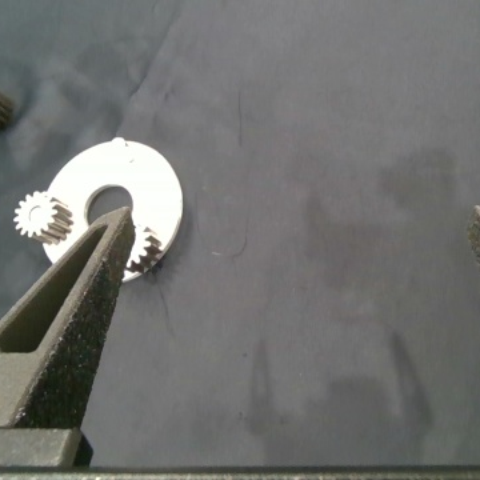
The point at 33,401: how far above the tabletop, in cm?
28.5 centimetres
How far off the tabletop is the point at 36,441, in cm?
29.0 centimetres
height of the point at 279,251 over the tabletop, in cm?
0.0 centimetres
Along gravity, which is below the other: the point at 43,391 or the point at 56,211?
the point at 56,211
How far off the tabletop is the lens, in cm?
35.2 centimetres
